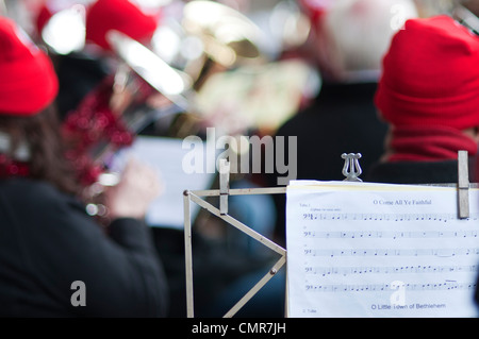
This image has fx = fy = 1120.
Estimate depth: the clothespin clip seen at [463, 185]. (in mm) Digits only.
1355
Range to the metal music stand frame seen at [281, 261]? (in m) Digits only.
1.350
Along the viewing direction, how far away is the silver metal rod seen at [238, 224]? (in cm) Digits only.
137.2
